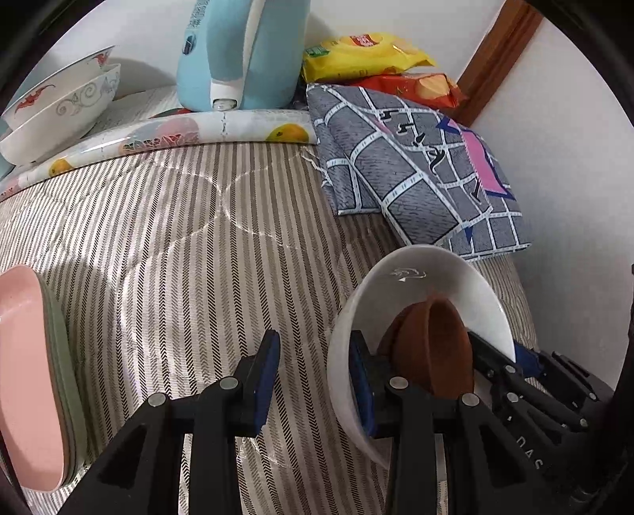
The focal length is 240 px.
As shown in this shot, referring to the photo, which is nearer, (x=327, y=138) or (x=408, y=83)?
(x=327, y=138)

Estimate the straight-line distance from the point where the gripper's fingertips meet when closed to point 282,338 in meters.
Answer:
0.02

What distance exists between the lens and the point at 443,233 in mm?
132

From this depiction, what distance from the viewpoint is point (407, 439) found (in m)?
0.05

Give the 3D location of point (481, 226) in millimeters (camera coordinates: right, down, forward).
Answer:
(189, -55, 222)

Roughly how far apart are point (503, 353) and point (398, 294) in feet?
0.27

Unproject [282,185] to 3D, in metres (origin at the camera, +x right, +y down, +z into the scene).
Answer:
(-0.025, -0.074, 0.189)

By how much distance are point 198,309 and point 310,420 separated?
0.09 metres

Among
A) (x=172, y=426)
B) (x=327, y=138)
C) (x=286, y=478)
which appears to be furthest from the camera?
(x=327, y=138)

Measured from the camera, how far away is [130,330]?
113 millimetres

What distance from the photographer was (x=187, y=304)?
0.13 m

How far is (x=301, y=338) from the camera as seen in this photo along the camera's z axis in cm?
14.2

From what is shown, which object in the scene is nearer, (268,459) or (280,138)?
(268,459)

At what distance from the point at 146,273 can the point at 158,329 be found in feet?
0.13

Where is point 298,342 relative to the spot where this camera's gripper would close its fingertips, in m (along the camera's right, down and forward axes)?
(-0.008, 0.005, 0.010)

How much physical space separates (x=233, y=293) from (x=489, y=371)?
0.527ft

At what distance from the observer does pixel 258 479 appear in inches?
3.85

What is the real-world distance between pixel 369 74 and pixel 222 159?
215 mm

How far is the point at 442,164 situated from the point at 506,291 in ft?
0.54

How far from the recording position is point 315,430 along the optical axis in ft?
0.39

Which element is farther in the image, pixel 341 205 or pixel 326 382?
pixel 341 205

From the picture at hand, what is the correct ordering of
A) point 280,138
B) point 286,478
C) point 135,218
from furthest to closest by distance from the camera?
point 280,138 → point 135,218 → point 286,478

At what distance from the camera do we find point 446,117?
19.9 centimetres

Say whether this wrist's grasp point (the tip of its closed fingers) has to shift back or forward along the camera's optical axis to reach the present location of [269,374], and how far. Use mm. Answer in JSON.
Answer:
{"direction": "back", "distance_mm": 41}

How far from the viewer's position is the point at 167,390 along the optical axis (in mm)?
107

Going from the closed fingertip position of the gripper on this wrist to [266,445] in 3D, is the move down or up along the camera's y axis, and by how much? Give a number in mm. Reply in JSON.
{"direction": "down", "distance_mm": 60}

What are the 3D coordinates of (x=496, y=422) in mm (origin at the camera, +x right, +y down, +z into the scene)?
(56, 45, 48)
